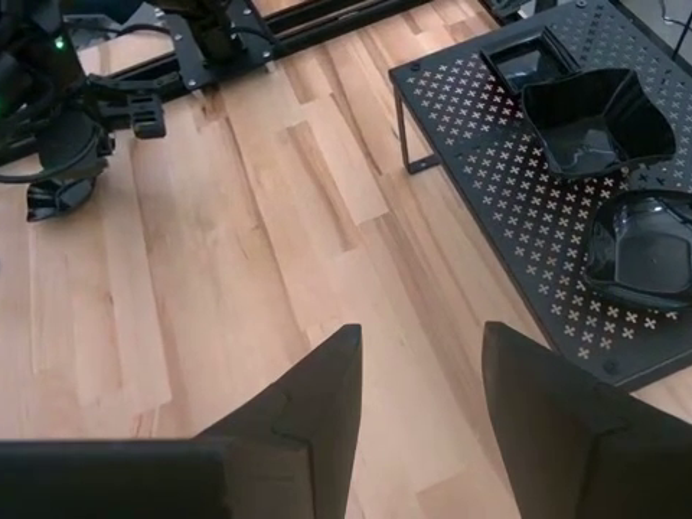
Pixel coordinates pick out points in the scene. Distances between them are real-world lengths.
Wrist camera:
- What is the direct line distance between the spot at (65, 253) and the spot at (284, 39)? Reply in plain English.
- roughly 39.9 centimetres
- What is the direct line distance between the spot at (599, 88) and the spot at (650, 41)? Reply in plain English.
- roughly 10.5 centimetres
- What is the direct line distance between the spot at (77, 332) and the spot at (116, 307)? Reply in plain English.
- roughly 4.6 centimetres
